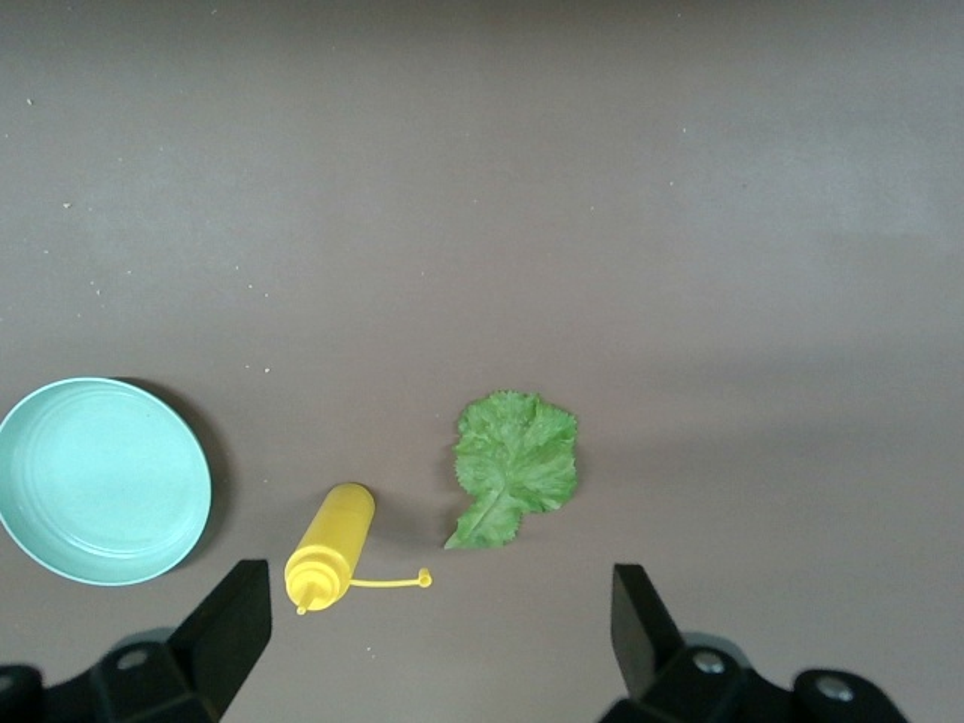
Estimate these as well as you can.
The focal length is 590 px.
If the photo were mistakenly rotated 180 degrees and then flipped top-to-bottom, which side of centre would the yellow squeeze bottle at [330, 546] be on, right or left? Right
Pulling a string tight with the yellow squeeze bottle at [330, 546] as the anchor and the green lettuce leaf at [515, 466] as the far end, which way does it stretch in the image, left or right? Right
